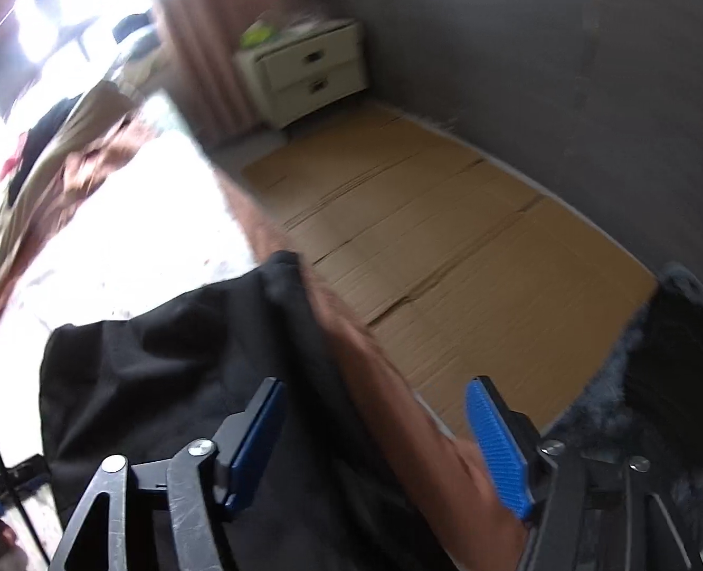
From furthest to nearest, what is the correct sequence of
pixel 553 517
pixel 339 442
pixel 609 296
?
pixel 609 296 > pixel 339 442 > pixel 553 517

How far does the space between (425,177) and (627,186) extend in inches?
23.00

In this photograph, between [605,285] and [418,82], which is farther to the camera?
[418,82]

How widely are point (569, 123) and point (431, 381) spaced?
714 millimetres

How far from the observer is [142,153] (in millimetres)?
595

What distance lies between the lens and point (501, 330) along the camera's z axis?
0.62 meters

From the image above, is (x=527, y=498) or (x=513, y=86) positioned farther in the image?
(x=513, y=86)

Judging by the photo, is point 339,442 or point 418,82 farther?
point 418,82

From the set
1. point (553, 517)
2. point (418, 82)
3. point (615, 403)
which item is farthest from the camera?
point (418, 82)

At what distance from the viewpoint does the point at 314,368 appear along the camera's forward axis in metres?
0.18

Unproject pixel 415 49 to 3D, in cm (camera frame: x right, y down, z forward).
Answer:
(19.8, -81.5, 88.8)

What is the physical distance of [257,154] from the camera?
1.19m

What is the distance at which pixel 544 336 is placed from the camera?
0.59 meters

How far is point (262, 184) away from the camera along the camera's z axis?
3.503 feet

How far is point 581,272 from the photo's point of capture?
2.122 feet

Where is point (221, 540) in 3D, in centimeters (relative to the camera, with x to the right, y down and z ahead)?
(-2.7, 4.9, 4.6)

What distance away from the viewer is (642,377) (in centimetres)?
45.2

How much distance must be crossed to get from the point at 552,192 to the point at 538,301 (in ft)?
1.29

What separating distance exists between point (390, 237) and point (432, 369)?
14.11 inches

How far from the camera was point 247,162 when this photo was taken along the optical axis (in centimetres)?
118.2

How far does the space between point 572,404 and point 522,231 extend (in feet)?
1.49

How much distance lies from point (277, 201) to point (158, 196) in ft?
1.70

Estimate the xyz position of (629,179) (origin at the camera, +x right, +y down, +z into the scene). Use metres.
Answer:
(0.657, -0.266, 0.536)
